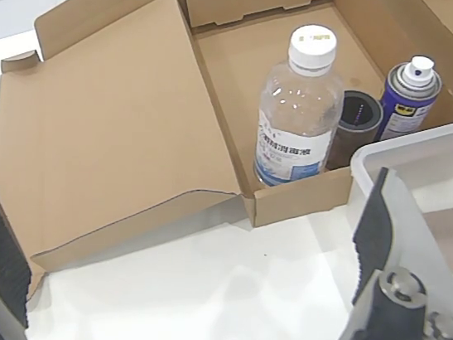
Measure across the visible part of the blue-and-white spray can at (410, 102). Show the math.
Real span ≈ 4.1 cm
Opposite edges: (384, 89), (428, 111)
Span in the image = √((428 - 384)² + (111 - 89)²) = 49 px
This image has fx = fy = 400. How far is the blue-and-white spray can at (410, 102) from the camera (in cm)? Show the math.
Depth = focal length · real span / span in the image = 400 · 4.1 / 49 = 33.5 cm
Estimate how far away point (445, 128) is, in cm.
30.9
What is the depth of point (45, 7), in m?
2.079
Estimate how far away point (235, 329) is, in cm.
34.0
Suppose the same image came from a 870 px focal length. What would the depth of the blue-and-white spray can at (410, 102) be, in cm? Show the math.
Depth = focal length · real span / span in the image = 870 · 4.1 / 49 = 72.8 cm
